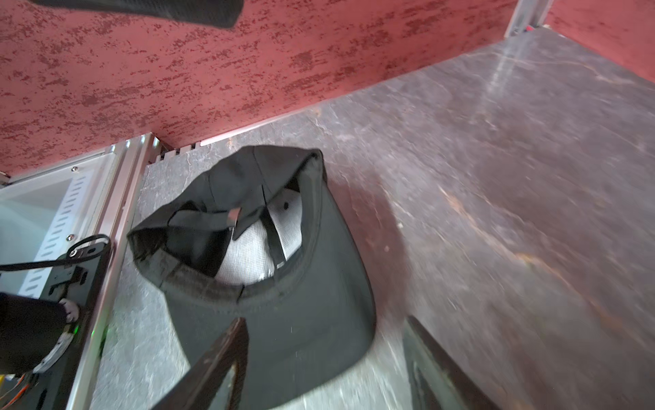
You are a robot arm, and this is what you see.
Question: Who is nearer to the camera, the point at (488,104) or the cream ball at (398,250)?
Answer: The camera can't see the cream ball from here.

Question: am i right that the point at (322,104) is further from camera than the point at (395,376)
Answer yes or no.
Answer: yes

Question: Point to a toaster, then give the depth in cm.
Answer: I can't find the toaster in this picture.

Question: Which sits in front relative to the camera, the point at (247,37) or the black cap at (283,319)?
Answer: the black cap at (283,319)

